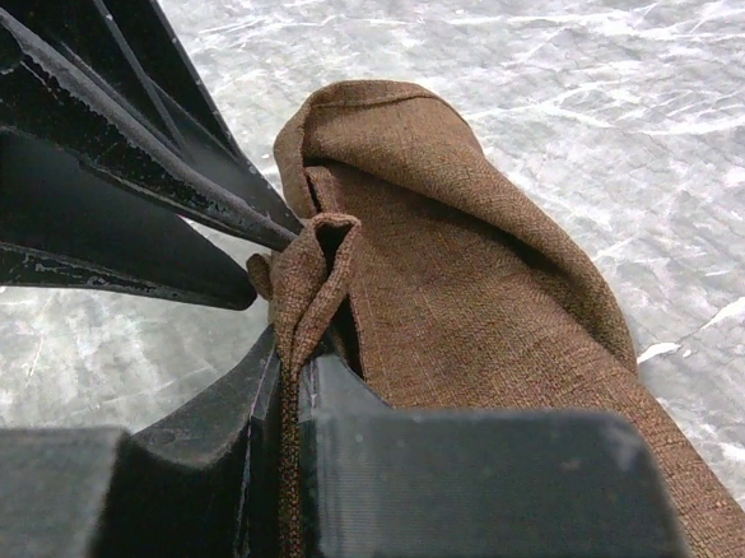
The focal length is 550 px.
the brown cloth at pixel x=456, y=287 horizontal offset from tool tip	4.6 cm to the right.
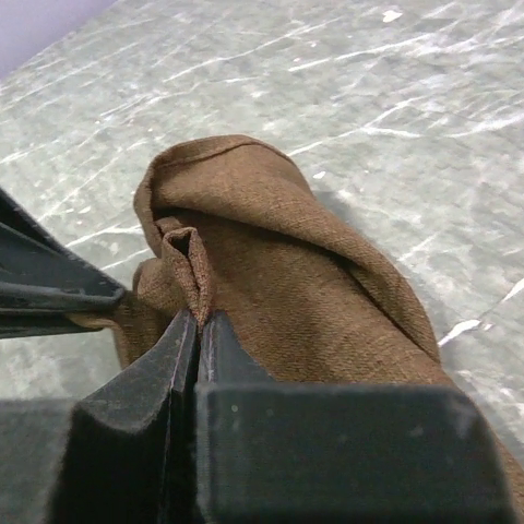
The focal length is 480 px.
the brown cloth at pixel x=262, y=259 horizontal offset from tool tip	2.0 cm to the right.
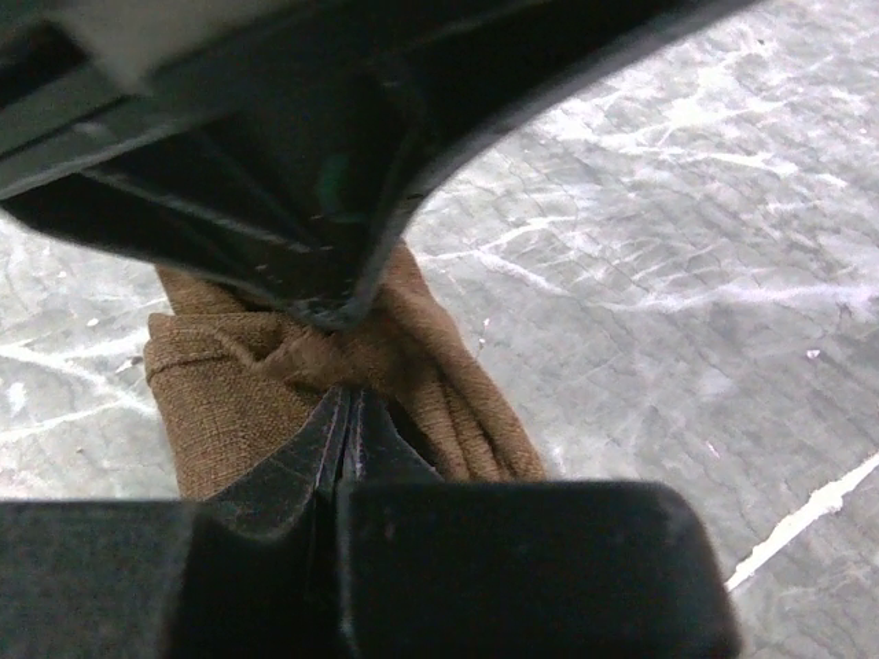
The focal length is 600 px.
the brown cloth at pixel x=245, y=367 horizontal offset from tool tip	2.9 cm to the left.
